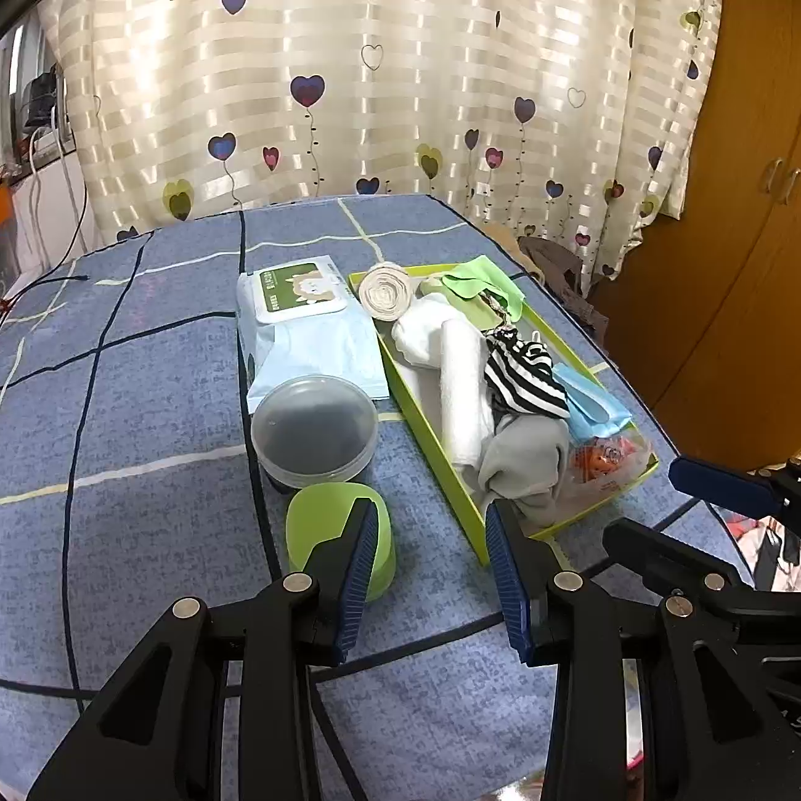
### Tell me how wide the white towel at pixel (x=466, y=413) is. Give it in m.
About 0.031 meters, judging by the image.

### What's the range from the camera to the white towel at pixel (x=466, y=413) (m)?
I'd estimate 0.243 meters.

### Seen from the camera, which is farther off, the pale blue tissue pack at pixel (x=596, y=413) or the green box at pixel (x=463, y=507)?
Looks like the pale blue tissue pack.

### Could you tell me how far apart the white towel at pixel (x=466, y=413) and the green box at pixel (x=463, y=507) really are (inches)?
Around 2.4 inches, point to point.

